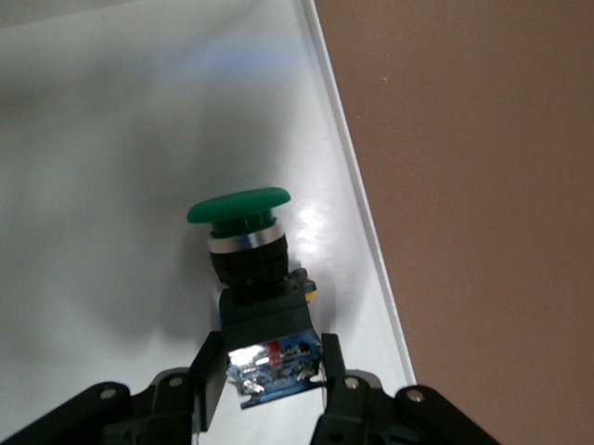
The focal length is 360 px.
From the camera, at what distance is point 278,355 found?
13.9 cm

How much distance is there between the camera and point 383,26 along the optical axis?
0.717 feet

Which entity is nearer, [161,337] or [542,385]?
[161,337]

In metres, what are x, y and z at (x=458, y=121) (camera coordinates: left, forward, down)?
(-0.105, 0.234, -0.067)

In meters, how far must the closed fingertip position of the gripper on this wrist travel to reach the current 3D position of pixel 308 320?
0.036

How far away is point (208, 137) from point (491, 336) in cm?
23.7

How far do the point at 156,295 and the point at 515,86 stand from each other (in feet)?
0.837

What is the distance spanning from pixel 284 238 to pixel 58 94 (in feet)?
0.388

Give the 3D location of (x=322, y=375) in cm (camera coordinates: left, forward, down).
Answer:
(-0.9, 14.0, 6.0)

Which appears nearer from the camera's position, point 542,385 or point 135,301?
point 135,301

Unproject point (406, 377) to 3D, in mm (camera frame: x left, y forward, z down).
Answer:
(-59, 197, 85)

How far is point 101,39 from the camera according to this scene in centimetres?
15.6

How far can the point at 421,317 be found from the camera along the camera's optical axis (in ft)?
0.817

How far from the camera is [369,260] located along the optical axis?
0.612 feet

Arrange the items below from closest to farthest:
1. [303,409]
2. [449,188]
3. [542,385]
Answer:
1. [303,409]
2. [449,188]
3. [542,385]

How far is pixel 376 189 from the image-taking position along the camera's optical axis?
0.232 m

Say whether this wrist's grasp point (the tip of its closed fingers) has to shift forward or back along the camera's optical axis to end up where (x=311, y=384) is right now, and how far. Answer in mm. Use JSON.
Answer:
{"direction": "back", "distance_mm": 21}

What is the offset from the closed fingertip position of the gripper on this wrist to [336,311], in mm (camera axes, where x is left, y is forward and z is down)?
(-30, 22, -14)

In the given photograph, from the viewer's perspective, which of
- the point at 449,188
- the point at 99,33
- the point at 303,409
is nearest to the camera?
the point at 99,33

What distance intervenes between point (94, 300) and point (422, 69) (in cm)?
22.8

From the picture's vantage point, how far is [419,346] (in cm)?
25.2

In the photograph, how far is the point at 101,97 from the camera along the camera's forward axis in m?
0.159

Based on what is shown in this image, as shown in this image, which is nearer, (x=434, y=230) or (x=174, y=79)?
(x=174, y=79)

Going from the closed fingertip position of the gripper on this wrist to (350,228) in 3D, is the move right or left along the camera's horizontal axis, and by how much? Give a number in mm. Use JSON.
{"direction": "right", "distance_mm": 37}

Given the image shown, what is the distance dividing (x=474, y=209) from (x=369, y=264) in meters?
0.105

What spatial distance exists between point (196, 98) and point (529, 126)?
218 millimetres

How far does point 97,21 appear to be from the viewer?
156mm
